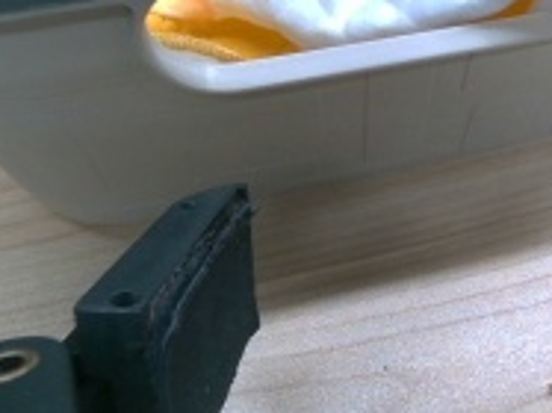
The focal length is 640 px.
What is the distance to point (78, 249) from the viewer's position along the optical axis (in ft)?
0.53

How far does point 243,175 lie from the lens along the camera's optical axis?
0.478ft

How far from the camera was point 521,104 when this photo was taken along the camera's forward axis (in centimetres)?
13.8

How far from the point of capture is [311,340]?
0.469ft

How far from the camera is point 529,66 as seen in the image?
123mm

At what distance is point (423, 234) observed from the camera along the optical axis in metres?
0.15

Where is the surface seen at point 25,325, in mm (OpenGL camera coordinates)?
(-53, -26, -153)

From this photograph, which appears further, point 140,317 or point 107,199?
point 107,199

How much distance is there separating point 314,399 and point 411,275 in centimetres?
3.5

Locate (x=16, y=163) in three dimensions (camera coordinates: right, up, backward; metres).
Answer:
(-0.051, 0.009, -0.139)

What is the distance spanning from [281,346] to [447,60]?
71mm

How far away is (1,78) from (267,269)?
0.07 metres

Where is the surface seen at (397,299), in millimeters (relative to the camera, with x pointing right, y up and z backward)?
(28, -21, -145)

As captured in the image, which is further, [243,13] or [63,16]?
[243,13]

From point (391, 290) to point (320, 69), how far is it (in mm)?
58

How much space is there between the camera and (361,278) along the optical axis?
0.487ft

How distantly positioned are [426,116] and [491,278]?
0.04 m

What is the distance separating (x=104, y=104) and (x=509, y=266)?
0.307 feet

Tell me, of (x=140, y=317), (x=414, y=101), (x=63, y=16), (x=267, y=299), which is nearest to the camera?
(x=140, y=317)

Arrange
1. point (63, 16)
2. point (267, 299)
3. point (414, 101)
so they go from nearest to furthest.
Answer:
1. point (63, 16)
2. point (414, 101)
3. point (267, 299)

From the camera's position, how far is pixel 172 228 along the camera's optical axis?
3.46 inches

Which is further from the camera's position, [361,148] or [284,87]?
[361,148]

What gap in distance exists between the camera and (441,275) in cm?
14.6
